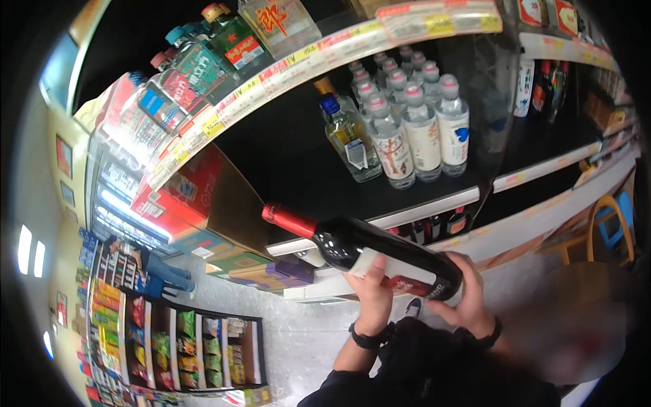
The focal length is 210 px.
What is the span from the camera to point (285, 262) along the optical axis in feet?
2.129

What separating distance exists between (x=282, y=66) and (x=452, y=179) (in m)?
0.443

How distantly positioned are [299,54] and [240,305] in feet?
7.830

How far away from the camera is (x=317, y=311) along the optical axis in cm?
158.5

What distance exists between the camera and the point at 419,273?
0.242 metres

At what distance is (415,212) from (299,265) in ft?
1.508

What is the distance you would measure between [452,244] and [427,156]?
0.423m

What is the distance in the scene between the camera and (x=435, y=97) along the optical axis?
0.992 ft

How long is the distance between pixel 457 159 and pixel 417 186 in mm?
129

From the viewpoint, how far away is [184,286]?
2475mm

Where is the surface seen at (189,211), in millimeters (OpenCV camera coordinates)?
(-306, 13, 367)

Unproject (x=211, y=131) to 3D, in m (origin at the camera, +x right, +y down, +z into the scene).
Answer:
(-0.141, -0.086, 0.201)

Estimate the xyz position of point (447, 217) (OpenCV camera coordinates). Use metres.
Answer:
(0.323, 0.034, 0.530)

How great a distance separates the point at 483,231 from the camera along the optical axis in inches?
22.79

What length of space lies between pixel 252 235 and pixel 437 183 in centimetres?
49.5

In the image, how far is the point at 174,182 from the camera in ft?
1.105

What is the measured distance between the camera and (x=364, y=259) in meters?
0.238

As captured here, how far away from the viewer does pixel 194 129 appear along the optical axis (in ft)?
0.653
